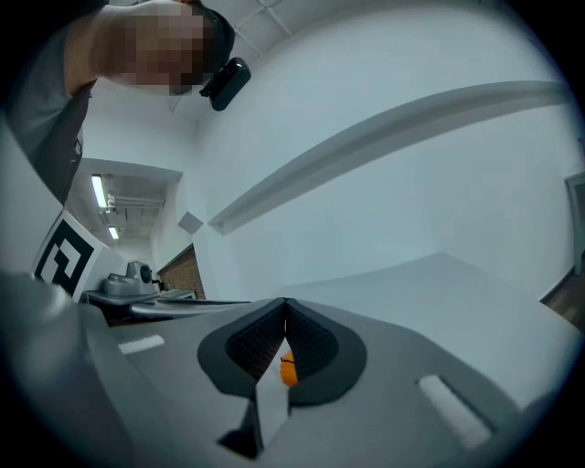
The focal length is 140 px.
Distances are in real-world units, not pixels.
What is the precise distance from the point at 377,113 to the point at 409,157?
11.58 inches

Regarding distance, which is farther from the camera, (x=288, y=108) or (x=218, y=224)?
(x=218, y=224)

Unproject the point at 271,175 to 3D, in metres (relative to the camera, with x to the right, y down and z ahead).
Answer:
(-0.127, -0.359, 0.866)

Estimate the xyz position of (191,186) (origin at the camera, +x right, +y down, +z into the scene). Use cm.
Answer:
(-105.8, -46.9, 126.1)

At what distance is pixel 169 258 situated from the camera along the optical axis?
241.8 centimetres

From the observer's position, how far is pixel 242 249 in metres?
1.257

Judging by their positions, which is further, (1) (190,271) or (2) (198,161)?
(1) (190,271)

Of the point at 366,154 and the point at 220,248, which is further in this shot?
the point at 220,248

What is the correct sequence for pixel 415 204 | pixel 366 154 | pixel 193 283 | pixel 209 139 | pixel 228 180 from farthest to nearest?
pixel 193 283
pixel 209 139
pixel 228 180
pixel 366 154
pixel 415 204

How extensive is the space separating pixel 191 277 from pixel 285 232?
85.73 inches

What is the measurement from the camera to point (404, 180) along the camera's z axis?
0.596 meters

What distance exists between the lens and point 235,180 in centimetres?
103.8

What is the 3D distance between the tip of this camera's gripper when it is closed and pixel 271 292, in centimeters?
110.0

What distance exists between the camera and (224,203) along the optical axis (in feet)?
3.678

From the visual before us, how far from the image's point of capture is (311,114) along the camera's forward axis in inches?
26.89

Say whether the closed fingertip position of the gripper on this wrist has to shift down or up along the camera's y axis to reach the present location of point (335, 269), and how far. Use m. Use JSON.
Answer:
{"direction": "down", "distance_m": 0.187}

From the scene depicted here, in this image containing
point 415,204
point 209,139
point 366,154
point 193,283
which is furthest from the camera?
point 193,283

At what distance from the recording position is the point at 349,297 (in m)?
0.576

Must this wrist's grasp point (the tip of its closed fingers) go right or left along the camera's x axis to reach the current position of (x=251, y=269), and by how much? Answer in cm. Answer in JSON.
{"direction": "left", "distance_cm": 34.2}

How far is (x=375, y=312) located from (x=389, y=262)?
1.138 feet

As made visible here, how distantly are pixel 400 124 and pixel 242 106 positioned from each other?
4.293 feet

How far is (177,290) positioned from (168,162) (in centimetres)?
270.8

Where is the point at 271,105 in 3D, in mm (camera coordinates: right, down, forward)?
(-147, -954, 836)

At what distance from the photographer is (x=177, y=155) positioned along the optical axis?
1226mm

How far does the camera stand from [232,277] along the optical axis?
1325 millimetres

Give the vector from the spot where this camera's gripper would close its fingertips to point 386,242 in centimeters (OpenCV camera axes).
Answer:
(52.9, 1.3, 55.7)

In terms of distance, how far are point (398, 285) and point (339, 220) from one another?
465 millimetres
